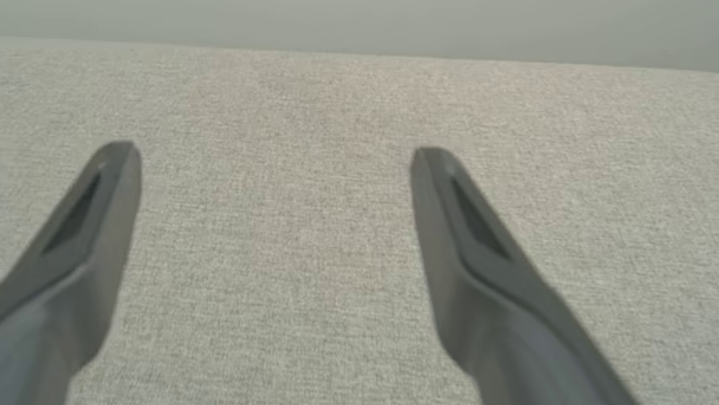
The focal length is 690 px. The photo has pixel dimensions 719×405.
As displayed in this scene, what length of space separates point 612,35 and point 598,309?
16.57 inches

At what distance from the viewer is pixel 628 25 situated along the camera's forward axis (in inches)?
25.23

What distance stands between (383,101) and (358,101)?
0.60 inches

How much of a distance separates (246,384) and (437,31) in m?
0.478

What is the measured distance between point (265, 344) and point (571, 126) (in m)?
0.233

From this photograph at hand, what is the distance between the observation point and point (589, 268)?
319 mm

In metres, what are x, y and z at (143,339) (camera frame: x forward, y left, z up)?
(0.263, 0.083, -0.053)

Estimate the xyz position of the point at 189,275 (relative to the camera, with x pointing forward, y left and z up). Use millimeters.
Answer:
(288, 72, -31)

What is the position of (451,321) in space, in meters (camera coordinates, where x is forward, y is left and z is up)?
(0.091, -0.011, -0.014)

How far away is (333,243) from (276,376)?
0.072 metres

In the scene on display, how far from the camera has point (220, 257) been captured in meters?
0.299

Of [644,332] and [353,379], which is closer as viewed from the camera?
[353,379]

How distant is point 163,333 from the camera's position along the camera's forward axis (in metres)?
0.266

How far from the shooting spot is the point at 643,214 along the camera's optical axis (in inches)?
13.88

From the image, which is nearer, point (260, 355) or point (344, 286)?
point (260, 355)

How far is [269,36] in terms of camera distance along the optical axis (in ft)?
2.207

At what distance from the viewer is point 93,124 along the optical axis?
0.365 meters

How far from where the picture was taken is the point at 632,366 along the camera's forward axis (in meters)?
0.282

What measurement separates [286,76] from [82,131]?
138 millimetres

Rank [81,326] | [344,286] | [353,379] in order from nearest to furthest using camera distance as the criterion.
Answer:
[81,326] < [353,379] < [344,286]

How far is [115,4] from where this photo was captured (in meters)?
0.661

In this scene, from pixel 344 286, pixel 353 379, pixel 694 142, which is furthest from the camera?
pixel 694 142

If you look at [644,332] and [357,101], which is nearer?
[644,332]
